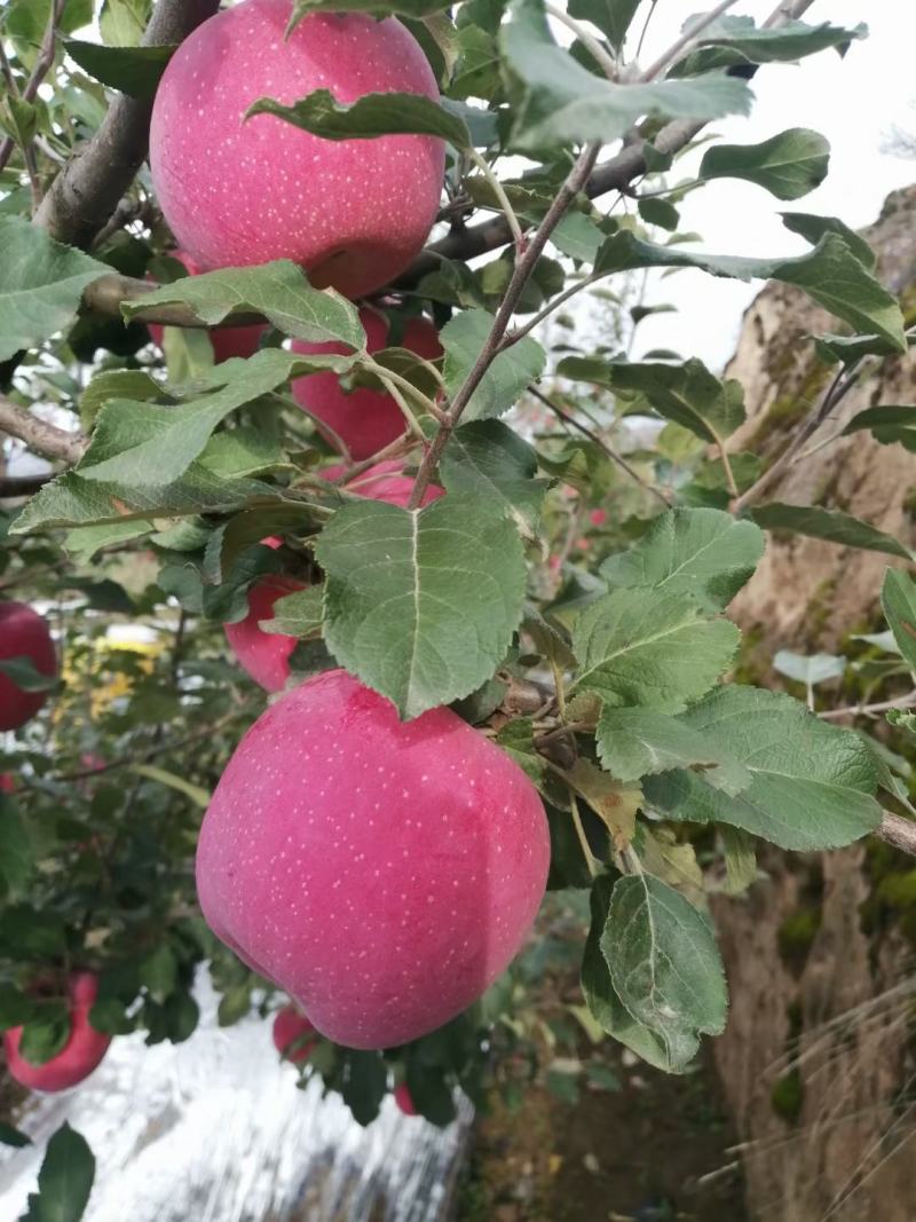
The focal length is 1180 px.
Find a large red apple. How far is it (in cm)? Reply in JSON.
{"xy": [372, 860], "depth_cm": 29.3}
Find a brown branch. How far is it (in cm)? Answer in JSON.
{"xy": [502, 317], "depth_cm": 26.3}
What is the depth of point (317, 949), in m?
0.297
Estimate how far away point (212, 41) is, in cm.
31.7
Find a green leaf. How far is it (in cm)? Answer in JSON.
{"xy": [187, 424], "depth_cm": 26.3}
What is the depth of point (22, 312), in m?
0.310
